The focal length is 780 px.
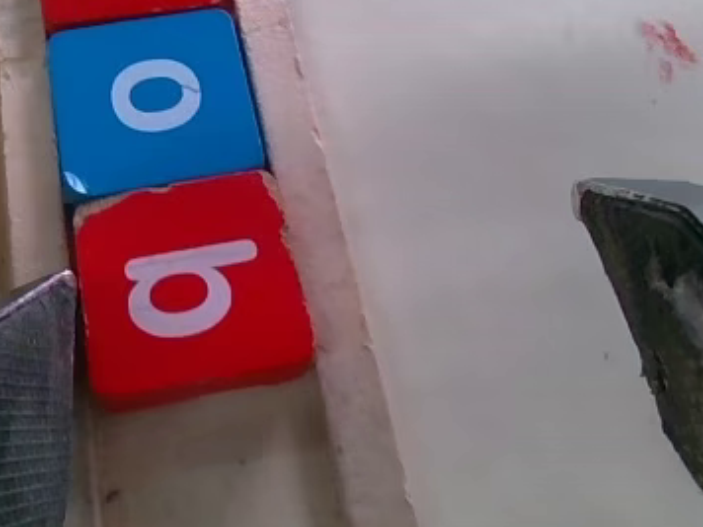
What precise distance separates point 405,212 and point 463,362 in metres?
0.03

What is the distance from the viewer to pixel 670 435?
0.09m

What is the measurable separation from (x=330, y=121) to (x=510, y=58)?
37mm

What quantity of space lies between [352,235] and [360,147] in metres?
0.02

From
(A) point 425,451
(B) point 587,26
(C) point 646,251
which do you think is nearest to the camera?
(C) point 646,251

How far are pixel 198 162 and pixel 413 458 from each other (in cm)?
5.4

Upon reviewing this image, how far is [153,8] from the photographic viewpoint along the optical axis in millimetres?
124

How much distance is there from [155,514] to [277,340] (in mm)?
28

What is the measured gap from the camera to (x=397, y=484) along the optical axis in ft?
0.35

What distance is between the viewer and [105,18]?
0.401 ft

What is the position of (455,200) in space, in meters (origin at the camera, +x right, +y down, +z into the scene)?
(0.017, -0.011, 0.133)

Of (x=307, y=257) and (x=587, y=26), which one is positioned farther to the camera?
(x=587, y=26)

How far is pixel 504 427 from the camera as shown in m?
0.12

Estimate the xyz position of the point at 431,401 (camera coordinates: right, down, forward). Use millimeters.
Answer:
(11, 20, 119)

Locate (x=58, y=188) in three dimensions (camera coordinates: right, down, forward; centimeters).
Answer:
(-4.5, -1.1, 11.5)

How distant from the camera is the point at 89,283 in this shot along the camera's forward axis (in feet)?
0.35

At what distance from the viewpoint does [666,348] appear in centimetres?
8.9

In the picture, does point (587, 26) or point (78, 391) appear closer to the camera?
point (78, 391)

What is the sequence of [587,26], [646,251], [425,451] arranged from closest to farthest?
[646,251], [425,451], [587,26]

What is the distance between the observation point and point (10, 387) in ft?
0.25

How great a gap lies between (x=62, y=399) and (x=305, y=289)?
1.51 inches

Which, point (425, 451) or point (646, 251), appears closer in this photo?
point (646, 251)

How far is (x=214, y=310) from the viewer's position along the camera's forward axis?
109 mm
